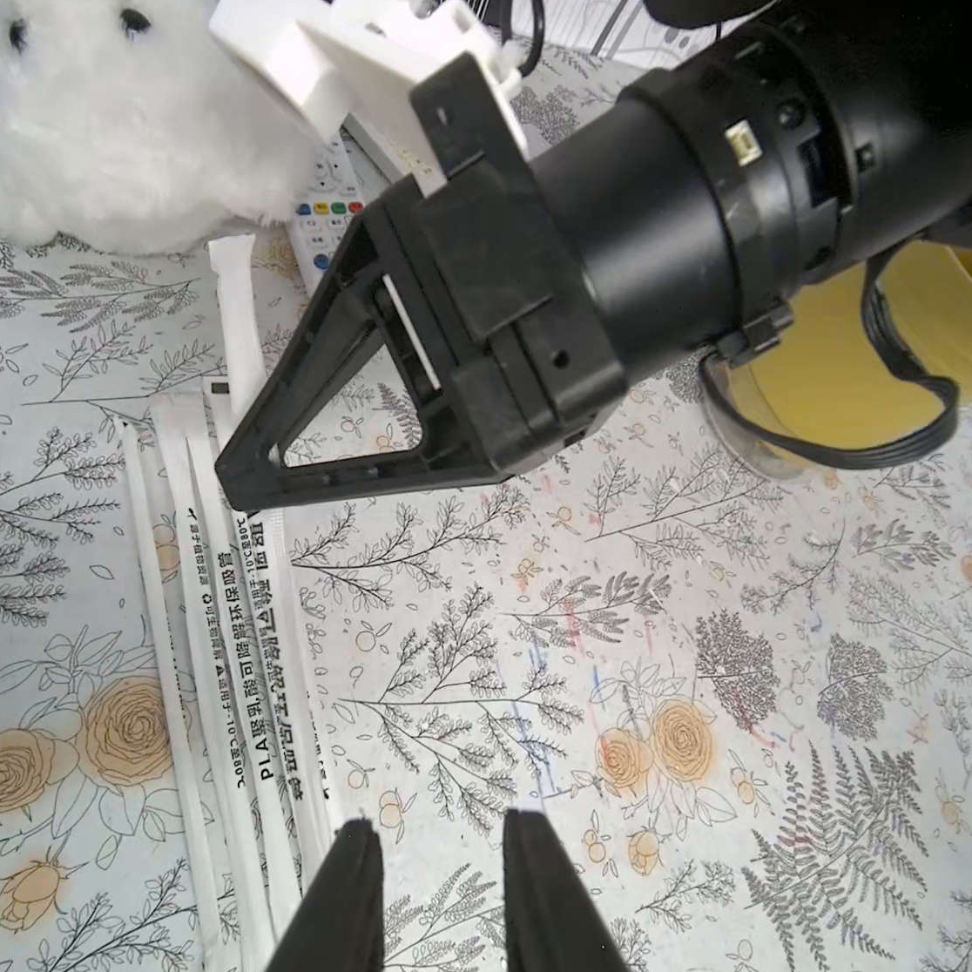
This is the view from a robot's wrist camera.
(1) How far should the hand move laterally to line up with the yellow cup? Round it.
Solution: 9 in to the right, more or less.
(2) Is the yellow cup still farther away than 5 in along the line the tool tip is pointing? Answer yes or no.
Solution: Yes.
